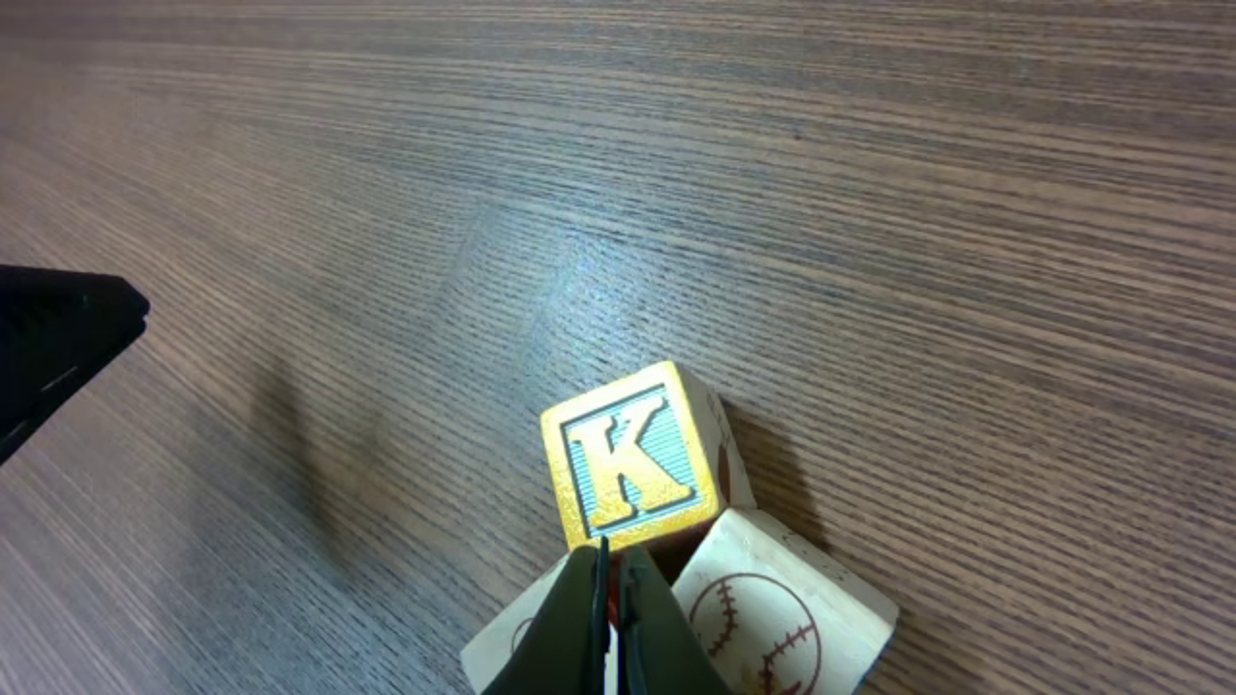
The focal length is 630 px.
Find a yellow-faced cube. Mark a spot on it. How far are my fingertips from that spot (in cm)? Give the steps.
Where the fingertips would meet: at (610, 575), depth ≈ 9.5 cm
Yellow-faced cube: at (646, 462), depth ≈ 11.1 cm
Ahead = object depth − fingertip depth = 11.1 − 9.5 = 1.6 cm
Right of the fingertips ≈ 0.6 cm
Down from the fingertips ≈ -1.4 cm
Distance = √(ahead² + right² + down²) = √(1.6² + 0.6² + (-1.4)²) = 2.2 cm
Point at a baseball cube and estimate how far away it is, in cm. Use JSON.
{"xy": [792, 620], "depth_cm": 9.5}
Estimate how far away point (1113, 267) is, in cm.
11.5
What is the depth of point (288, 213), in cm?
22.5
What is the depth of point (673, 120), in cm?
16.4
